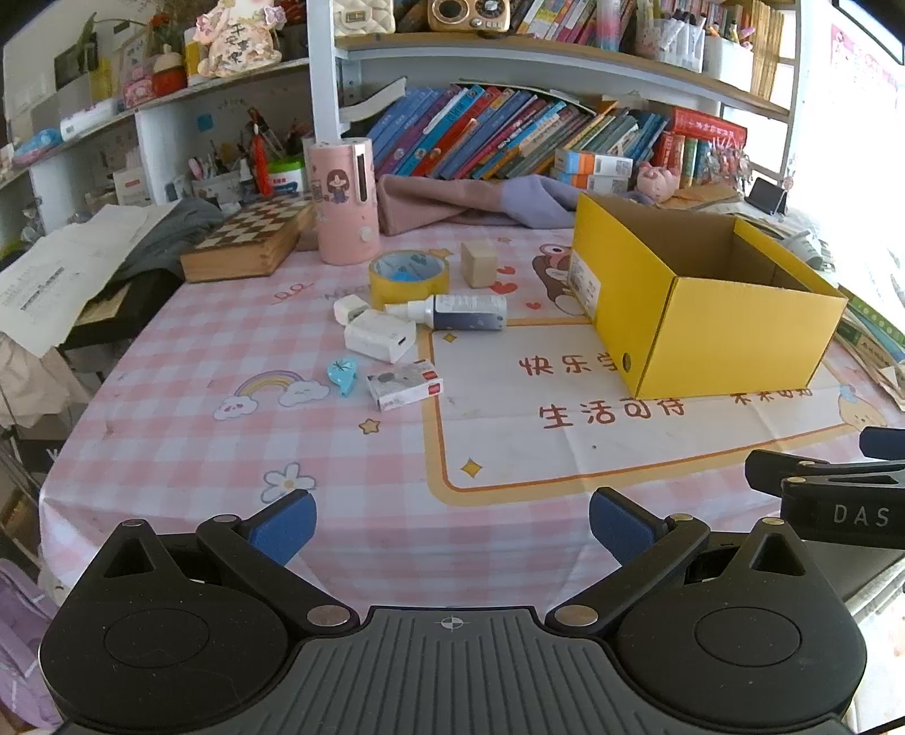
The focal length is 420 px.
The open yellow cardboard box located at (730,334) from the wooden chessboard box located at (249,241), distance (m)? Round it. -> 0.57 metres
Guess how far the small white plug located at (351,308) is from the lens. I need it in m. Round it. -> 0.40 metres
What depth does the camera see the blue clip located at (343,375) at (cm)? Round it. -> 34 centimetres
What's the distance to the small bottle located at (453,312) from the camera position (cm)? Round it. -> 39 centimetres
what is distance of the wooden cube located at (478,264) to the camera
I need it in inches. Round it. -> 18 inches
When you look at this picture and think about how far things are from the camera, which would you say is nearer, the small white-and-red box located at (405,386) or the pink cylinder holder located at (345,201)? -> the small white-and-red box
